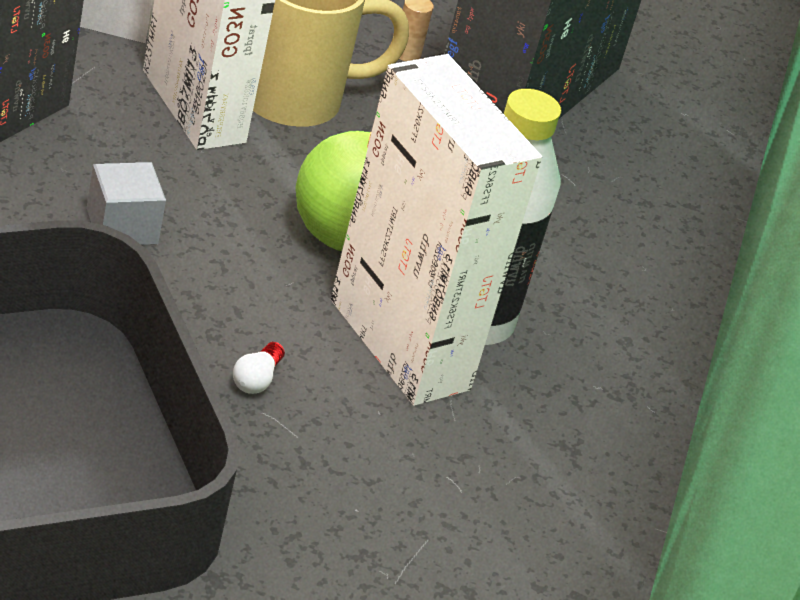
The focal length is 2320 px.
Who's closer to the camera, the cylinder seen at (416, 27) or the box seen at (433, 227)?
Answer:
The box
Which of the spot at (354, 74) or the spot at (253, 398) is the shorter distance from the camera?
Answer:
The spot at (253, 398)
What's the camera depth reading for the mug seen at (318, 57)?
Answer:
Around 1.46 metres
